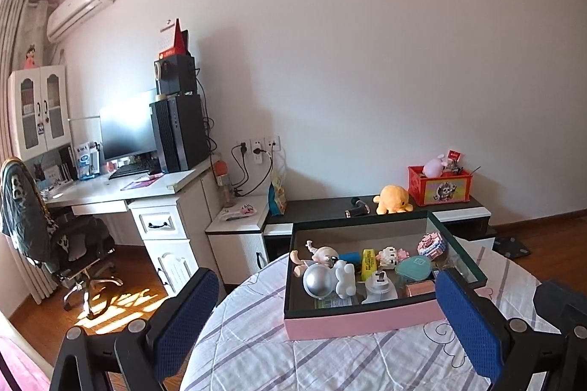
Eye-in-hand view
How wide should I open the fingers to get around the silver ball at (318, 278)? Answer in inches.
That'd be about 1.7 in.
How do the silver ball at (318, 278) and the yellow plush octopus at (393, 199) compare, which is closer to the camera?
It's the silver ball.
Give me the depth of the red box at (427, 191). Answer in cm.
132.5 cm.
